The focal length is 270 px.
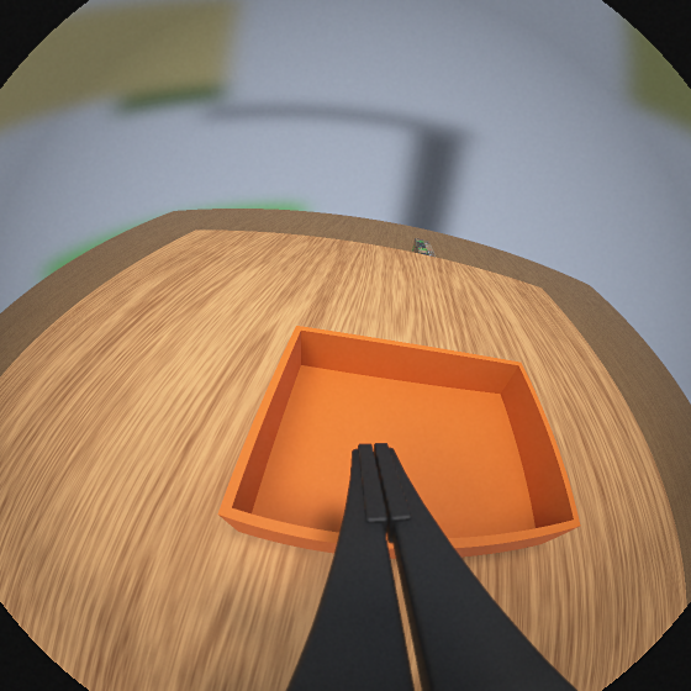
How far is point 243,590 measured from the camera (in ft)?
0.307

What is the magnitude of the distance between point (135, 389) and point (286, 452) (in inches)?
6.08

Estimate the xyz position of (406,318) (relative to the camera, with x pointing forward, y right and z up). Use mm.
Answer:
(317, 74, 32)

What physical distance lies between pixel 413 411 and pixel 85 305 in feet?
1.587

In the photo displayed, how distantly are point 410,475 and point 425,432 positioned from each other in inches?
1.55

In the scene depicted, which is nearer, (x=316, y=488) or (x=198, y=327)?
(x=316, y=488)

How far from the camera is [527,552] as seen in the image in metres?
0.113

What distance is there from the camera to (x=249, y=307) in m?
0.302

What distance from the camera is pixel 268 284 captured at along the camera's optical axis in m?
0.352

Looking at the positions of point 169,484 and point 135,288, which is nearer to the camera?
point 169,484

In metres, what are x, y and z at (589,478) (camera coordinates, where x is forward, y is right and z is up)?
(0.151, 0.225, -0.122)

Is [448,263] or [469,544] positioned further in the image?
[448,263]

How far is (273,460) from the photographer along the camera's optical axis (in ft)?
0.524

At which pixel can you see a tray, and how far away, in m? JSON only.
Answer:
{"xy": [434, 427], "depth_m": 0.193}

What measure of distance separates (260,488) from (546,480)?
0.631 feet

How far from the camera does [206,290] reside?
327 millimetres

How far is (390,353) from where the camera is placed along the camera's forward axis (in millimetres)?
213

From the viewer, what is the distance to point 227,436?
0.172 m
